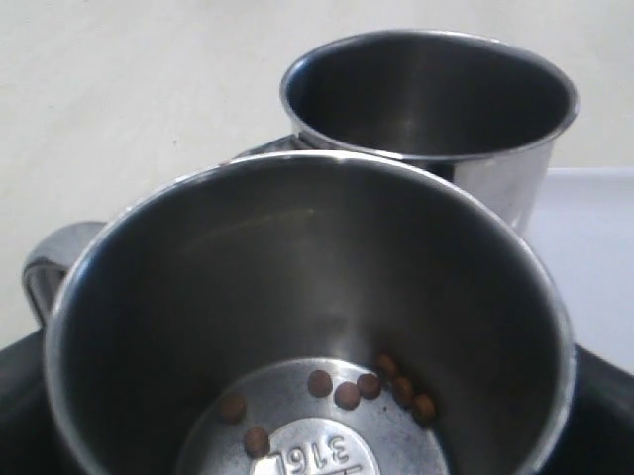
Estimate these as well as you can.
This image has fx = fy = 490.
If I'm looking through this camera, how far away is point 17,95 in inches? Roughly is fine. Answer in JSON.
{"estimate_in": 13}

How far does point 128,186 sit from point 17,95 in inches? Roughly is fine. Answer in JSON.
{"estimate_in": 6}

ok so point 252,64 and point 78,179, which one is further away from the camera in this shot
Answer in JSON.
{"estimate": "point 252,64"}

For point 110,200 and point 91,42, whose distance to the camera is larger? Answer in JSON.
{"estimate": "point 91,42"}

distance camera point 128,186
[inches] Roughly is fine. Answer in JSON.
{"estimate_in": 10}

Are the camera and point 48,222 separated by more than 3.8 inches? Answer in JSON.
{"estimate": true}

